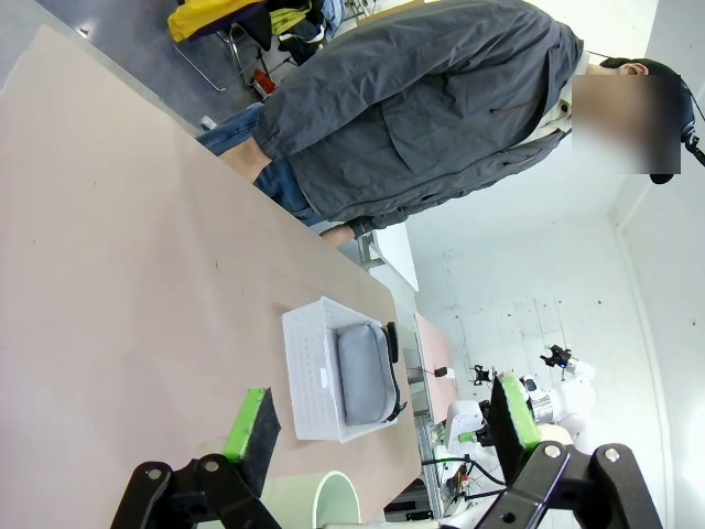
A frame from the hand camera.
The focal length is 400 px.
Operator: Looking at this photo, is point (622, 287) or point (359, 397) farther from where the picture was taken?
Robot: Point (622, 287)
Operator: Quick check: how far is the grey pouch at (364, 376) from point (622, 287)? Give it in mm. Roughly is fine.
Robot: 3453 millimeters
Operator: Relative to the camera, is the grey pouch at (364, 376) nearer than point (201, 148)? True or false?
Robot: False
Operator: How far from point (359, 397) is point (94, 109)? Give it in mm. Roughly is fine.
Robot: 609 millimeters
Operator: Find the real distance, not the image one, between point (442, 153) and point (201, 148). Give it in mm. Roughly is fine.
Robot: 425 millimeters
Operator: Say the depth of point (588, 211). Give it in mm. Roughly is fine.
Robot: 3381 millimeters
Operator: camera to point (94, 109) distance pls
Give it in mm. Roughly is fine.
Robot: 321 millimeters
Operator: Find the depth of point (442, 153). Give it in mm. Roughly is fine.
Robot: 698 millimeters
